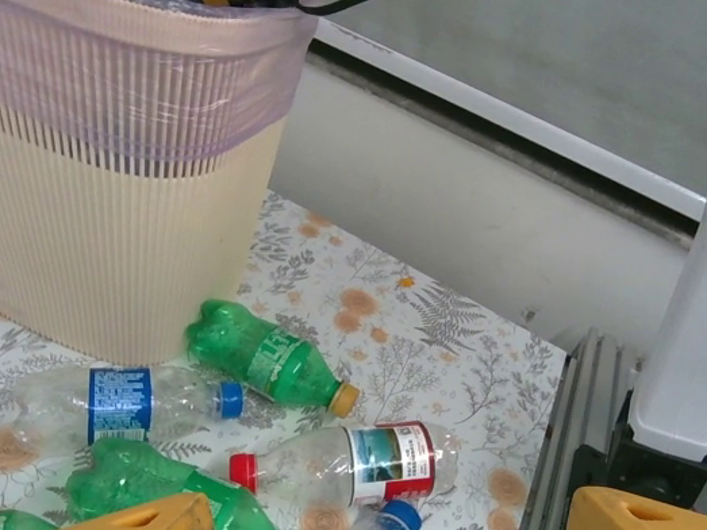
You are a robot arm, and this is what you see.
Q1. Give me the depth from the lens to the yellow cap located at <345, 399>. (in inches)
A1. 18.3 in.

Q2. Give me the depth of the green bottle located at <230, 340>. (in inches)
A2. 18.3 in.

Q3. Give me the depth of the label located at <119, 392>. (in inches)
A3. 15.0 in.

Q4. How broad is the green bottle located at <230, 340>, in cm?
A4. 5.6 cm.

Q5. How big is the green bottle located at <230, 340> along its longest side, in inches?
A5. 6.1 in.

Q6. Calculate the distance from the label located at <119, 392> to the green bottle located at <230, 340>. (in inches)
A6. 4.2 in.

